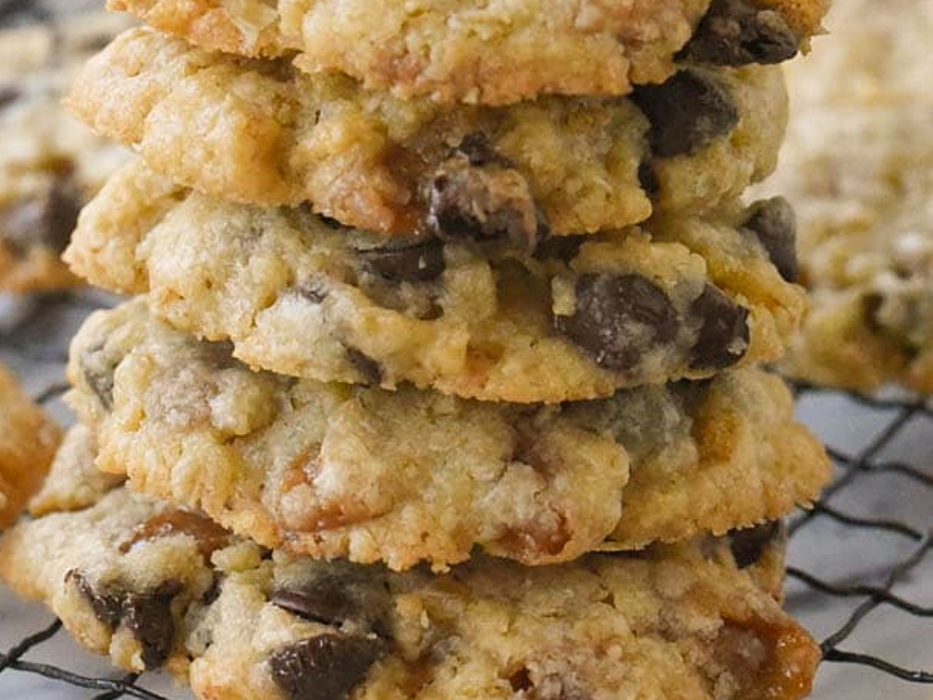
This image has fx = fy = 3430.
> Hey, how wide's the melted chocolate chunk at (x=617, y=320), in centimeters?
1.1 cm
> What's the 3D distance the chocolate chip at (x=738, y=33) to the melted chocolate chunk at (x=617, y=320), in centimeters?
3.0 cm
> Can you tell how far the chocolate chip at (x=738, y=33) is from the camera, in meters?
0.327 m
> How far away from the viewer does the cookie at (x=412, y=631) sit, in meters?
0.336 m
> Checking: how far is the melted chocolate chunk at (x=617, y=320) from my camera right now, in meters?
0.327 m
